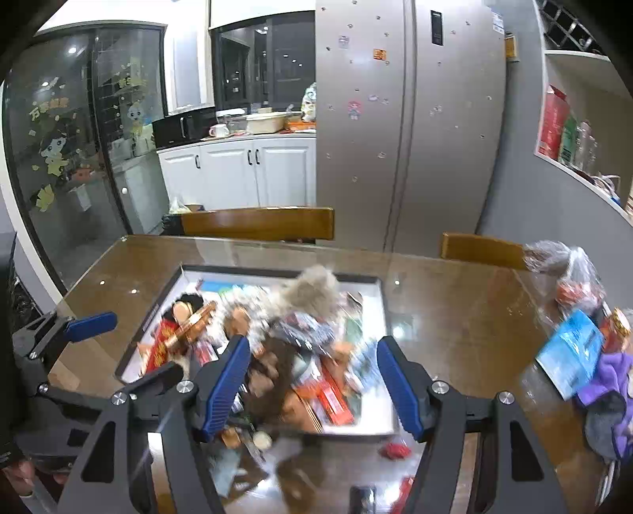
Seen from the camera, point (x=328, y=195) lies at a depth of 3.9 ft.
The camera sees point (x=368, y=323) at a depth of 1.0 ft.
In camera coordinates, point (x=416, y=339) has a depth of 1.0 ft.
